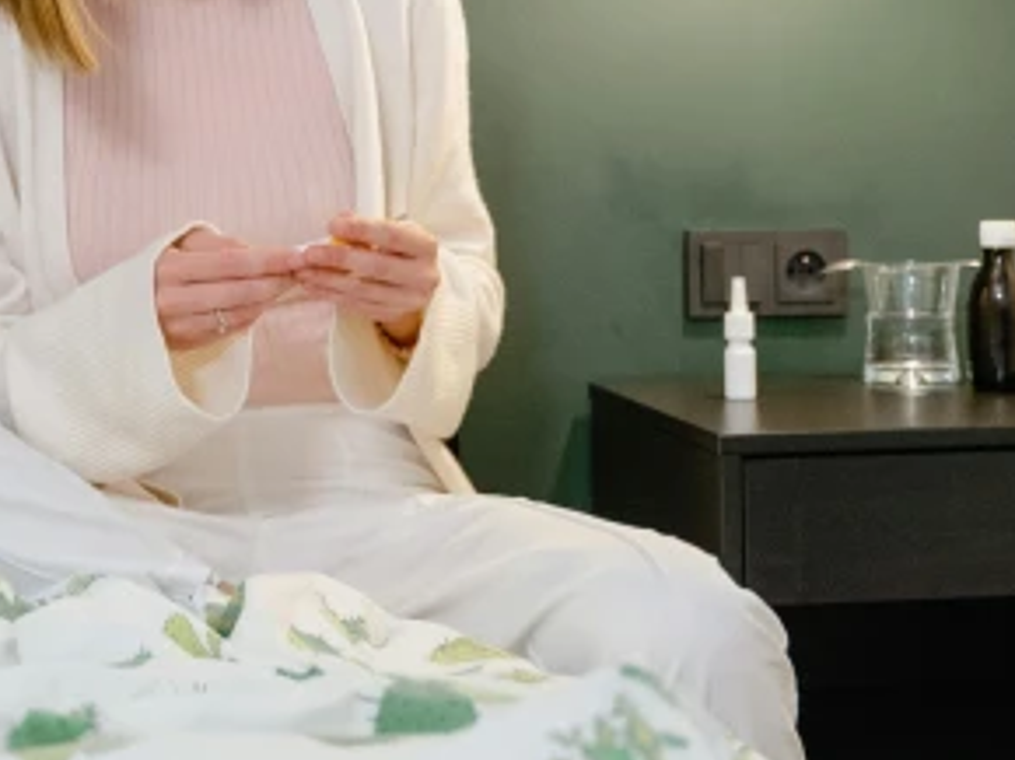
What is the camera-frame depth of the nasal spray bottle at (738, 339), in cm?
183.3
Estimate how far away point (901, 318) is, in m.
1.932
